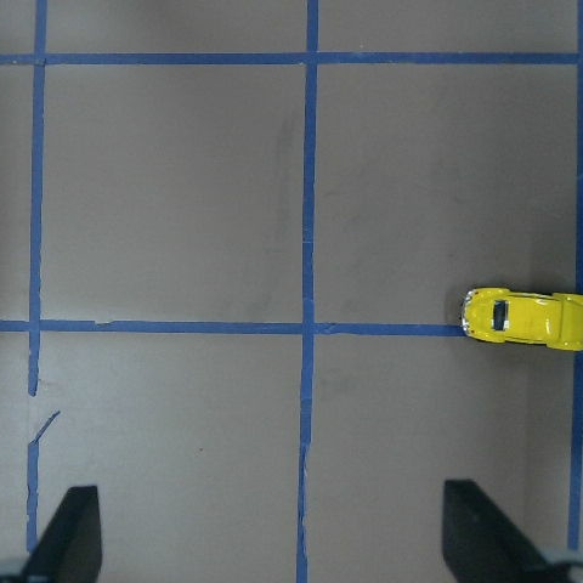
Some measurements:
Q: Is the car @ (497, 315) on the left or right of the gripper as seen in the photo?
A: right
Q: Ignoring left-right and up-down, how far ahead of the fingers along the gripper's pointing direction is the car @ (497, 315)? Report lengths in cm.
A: 31.4 cm
